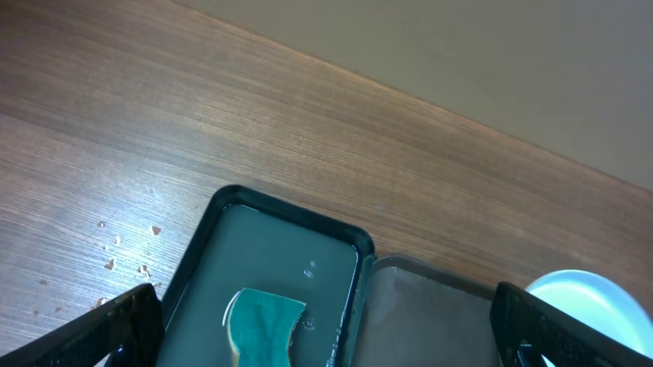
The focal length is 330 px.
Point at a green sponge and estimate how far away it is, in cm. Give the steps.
Position in the image: (263, 314)
Opposite edges: (228, 323), (289, 339)
Apparent size = sqrt((289 - 228)**2 + (339 - 323)**2) = 63 px
True size ~ 6.1 cm
Depth = focal length * true size / apparent size = 330 * 6.1 / 63 = 32.0 cm
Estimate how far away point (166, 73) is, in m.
0.457
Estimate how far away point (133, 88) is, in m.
0.436
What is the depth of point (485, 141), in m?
0.528
